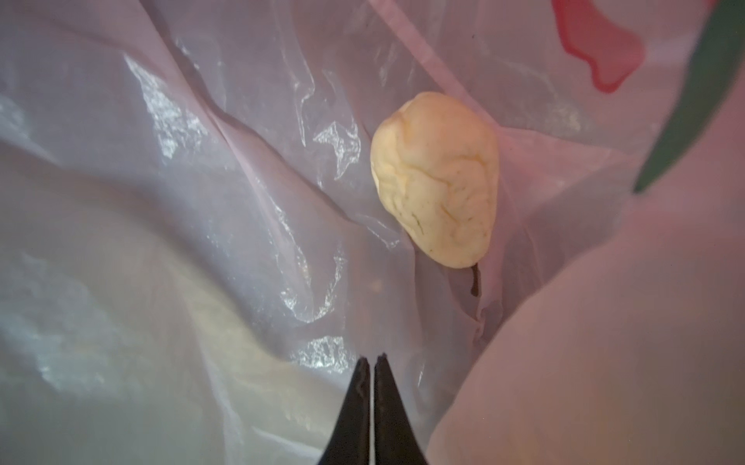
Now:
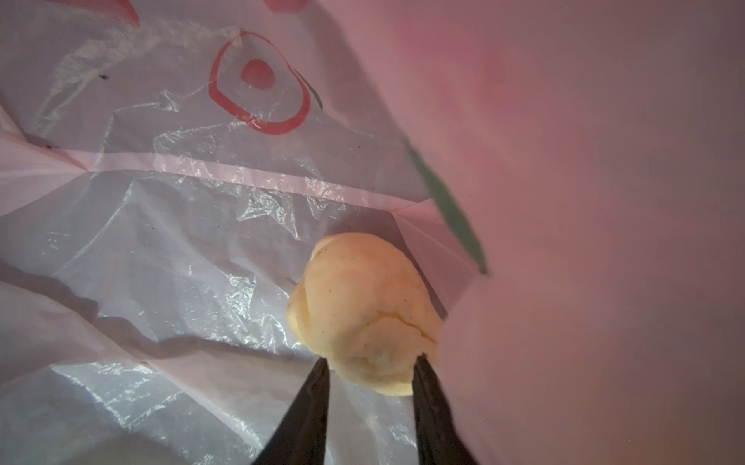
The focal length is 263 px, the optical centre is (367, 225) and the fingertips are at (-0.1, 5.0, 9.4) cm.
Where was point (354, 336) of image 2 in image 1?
[451, 161]
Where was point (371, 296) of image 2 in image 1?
[478, 135]
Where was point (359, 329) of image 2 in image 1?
[457, 157]
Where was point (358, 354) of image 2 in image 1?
[448, 177]
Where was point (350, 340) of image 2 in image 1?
[446, 163]
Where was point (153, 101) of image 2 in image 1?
out of view
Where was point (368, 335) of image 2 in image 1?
[463, 166]
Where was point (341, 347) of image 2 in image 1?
[436, 165]
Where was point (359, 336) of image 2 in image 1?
[455, 163]
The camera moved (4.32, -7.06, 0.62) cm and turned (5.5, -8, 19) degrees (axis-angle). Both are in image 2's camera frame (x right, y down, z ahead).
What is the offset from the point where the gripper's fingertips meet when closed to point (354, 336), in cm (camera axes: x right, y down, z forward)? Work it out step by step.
In image 1: (451, 161)
Lens distortion: small
Without the rotation = (451, 161) rotated by (-5.5, 8, -19) degrees = (468, 154)
Shift in y = 154 - 336 = -182 px
Pixels from centre = 154 - 225 = -71 px
Depth = (focal length × move down - pixels from centre × move ahead) / shift = (263 × (-7.06) - (-71) × 0.62) / (-182) = (-1856.78 - (-44.02)) / (-182) = -1812.76 / (-182) = 10.0 cm
Right of the camera ≈ -0.5 cm
Down from the camera ≈ 3.9 cm
Offset = (right, down, depth) - fingertips = (-0.5, 3.9, 10.0) - (-0.1, 5.0, 9.4) = (-0.4, -1.1, 0.6) cm
Between the fingers? maybe
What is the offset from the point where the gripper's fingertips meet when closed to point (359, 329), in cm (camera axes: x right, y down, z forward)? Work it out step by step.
In image 1: (457, 157)
Lens distortion: small
Without the rotation = (457, 157) rotated by (-5.5, 8, -19) degrees = (472, 148)
Shift in y = 148 - 329 = -181 px
Pixels from centre = 148 - 225 = -77 px
Depth = (focal length × move down - pixels from centre × move ahead) / shift = (263 × (-7.06) - (-77) × 0.62) / (-181) = (-1856.78 - (-47.74)) / (-181) = -1809.04 / (-181) = 10.0 cm
Right of the camera ≈ -0.3 cm
Down from the camera ≈ 3.7 cm
Offset = (right, down, depth) - fingertips = (-0.3, 3.7, 10.0) - (-0.1, 5.0, 9.4) = (-0.2, -1.3, 0.6) cm
Between the fingers? maybe
